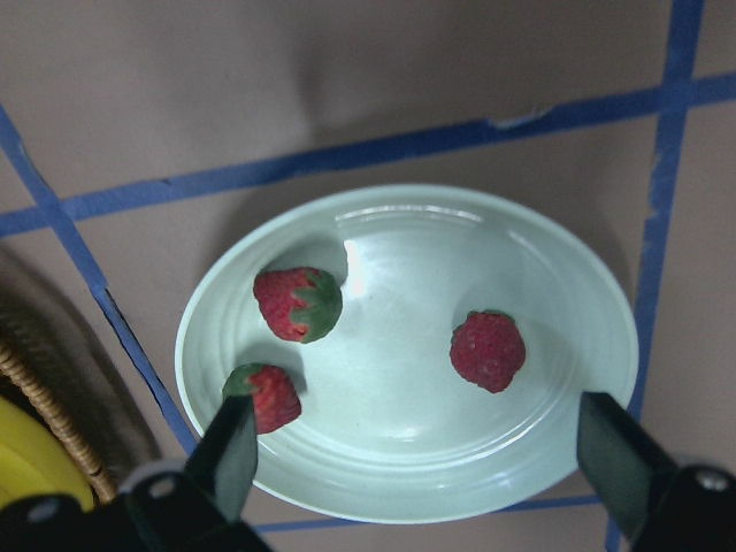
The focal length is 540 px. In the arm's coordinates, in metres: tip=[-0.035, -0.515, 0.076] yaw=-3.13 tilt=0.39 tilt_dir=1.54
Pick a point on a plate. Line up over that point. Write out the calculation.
Plate: pixel (401, 414)
Going straight down, the gripper lands at: (410, 268)
Offset right in the image: about -0.003 m
Offset up in the image: about -0.089 m
Image right, in the arm's axes = (cos(yaw), sin(yaw)) = (cos(-3.13), sin(-3.13)) = (-1.000, -0.012)
Image up, in the arm's axes = (-sin(yaw), cos(yaw)) = (0.012, -1.000)
Move = offset right * image right + offset up * image up = -0.003 * (-1.000, -0.012) + (-0.089) * (0.012, -1.000) = (0.002, 0.089) m
Goal = tip + move = (-0.035, -0.515) + (0.002, 0.089) = (-0.033, -0.426) m
Distance to move = sqrt(0.002^2 + 0.089^2) = 0.089 m
Lined up before the move (within 0.02 m)? 0.089 >= 0.02, so no
